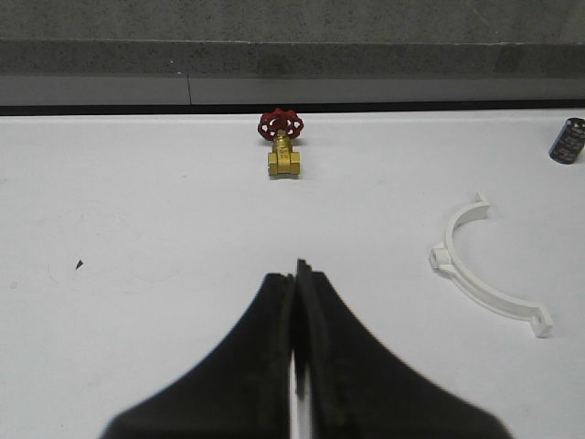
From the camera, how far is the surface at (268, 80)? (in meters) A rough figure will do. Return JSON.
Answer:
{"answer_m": 0.54}
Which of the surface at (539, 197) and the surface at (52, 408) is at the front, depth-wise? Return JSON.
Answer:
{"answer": "surface at (52, 408)"}
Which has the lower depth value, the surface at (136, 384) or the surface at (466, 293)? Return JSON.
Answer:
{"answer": "surface at (136, 384)"}
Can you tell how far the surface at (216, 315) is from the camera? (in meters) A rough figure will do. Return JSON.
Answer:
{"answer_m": 0.36}
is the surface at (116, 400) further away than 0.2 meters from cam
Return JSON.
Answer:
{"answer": true}
